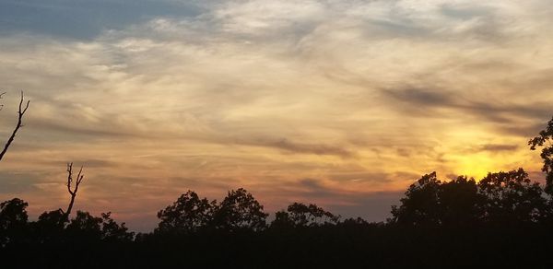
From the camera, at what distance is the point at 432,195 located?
185 ft

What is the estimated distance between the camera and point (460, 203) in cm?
5450

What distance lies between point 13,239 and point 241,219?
1169 inches

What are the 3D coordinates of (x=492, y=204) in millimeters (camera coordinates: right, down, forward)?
(19184, 6177, 53625)

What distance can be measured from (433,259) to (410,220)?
27.7 m

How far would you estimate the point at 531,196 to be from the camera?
5162 centimetres

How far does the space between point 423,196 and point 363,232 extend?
2591 cm

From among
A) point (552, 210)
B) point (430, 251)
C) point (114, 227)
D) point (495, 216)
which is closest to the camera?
point (430, 251)

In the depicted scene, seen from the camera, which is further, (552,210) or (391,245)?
(552,210)

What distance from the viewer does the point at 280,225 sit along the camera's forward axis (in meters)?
37.1

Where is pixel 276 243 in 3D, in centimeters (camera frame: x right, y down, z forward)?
(2, 563, 3114)

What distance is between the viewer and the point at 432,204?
184 feet

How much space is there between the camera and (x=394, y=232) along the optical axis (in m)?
31.6

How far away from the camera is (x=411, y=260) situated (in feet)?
92.4

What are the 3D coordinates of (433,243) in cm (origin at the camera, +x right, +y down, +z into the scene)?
(764, 531, 2938)

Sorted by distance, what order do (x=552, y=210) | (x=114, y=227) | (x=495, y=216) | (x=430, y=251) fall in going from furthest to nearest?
1. (x=114, y=227)
2. (x=552, y=210)
3. (x=495, y=216)
4. (x=430, y=251)

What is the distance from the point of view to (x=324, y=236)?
32.0 meters

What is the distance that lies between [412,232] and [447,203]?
25.7m

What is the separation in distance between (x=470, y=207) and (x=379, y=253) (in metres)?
27.9

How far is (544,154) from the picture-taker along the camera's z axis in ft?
155

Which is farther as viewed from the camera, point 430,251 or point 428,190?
point 428,190

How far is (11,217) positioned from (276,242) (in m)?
32.7

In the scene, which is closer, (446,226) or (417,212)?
(446,226)
